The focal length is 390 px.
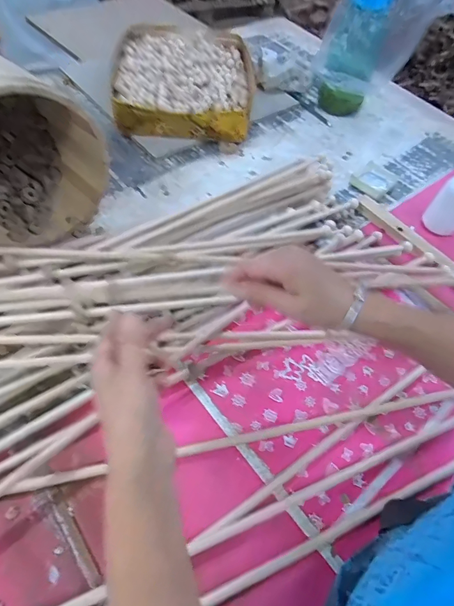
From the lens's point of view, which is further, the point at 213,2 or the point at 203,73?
the point at 213,2

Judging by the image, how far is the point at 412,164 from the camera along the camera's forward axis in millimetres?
806

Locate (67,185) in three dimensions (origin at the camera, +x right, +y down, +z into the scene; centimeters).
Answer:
(-25.4, -18.9, 64.4)

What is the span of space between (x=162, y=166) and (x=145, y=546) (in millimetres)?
641

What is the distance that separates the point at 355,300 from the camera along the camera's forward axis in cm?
36.8

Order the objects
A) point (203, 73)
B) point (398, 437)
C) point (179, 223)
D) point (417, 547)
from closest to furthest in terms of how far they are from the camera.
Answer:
1. point (417, 547)
2. point (398, 437)
3. point (179, 223)
4. point (203, 73)

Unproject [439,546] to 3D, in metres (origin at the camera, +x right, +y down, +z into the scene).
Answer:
(0.139, 0.159, 0.249)

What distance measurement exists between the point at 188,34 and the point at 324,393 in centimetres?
88.8

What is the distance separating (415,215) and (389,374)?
35.8 cm

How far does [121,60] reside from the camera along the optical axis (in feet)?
2.848

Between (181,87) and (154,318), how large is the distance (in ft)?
1.902

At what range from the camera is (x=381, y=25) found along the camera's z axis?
73.1 centimetres

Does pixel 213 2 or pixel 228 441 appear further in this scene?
pixel 213 2

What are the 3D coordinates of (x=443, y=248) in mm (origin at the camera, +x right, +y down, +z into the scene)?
(375, -93, 663)

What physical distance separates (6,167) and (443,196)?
70.2cm

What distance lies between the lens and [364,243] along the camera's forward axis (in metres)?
0.651

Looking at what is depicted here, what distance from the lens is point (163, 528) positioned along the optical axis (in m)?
0.282

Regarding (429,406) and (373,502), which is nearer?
(373,502)

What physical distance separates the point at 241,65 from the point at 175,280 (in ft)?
2.113

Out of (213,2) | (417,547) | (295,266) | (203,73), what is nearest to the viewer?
(417,547)

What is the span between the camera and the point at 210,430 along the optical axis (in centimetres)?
47.3

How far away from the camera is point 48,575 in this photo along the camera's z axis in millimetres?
376

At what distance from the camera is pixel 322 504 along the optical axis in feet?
1.405
